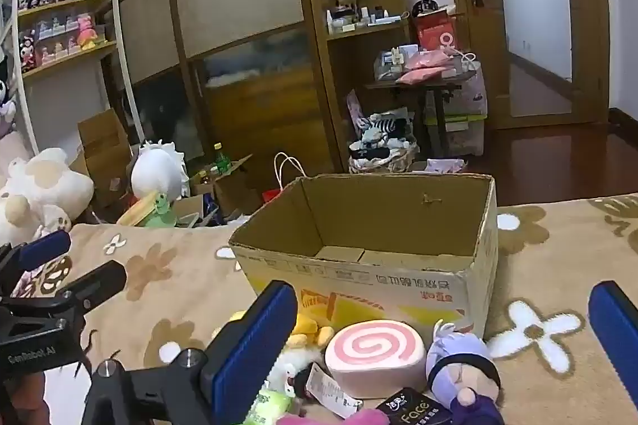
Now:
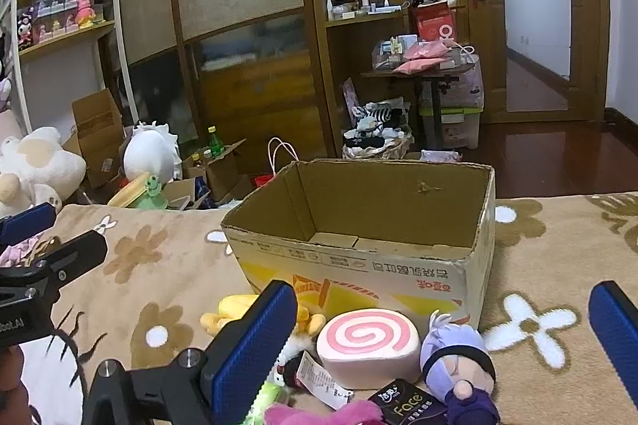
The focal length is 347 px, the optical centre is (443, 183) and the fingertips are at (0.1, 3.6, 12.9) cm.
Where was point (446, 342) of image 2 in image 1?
[450, 351]
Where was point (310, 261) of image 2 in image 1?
[316, 275]
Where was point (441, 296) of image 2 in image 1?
[444, 306]
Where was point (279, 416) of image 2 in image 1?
out of view
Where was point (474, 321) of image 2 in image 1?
[479, 329]
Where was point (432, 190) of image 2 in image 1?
[434, 201]
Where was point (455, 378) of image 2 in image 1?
[459, 386]
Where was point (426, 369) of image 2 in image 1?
[431, 378]
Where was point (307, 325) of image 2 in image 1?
[316, 337]
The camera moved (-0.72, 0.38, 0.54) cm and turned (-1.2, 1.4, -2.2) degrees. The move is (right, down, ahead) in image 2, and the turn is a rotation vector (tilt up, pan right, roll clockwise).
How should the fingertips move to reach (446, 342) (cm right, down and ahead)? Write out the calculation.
In image 1: (450, 351)
Lens distortion: significant, but it mostly cancels in the depth
Without the rotation = (450, 351) rotated by (1.2, -1.4, 2.2) degrees = (435, 342)
Disparity in x = 435 − 446 = -11 px
Pixels from centre = 435 − 443 = -8 px
Depth = (focal length × move right − pixels from centre × move ahead) ÷ disparity = (347 × (-0.72) − (-8) × 0.54) ÷ (-11) = (-249.84 − (-4.32)) ÷ (-11) = -245.52 ÷ (-11) = 22.3 cm
Right of the camera ≈ 0.2 cm
Down from the camera ≈ 11.1 cm
From the fingertips = (right, down, depth) − fingertips = (0.2, 11.1, 22.3) − (0.1, 3.6, 12.9) = (0.1, 7.5, 9.4) cm
If I closed now, would that point be between the fingertips? no
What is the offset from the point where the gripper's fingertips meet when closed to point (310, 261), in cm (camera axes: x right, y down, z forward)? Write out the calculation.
In image 1: (316, 275)
Lens distortion: small
Without the rotation = (316, 275) rotated by (1.2, -1.4, 2.2) degrees = (304, 263)
Disparity in x = 304 − 310 = -6 px, too small to triangulate
Depth ≈ 26.4 cm
Right of the camera ≈ -10.9 cm
Down from the camera ≈ 6.3 cm
From the fingertips = (right, down, depth) − fingertips = (-10.9, 6.3, 26.4) − (0.1, 3.6, 12.9) = (-11.0, 2.7, 13.5) cm
If I closed now, would that point be between the fingertips? no
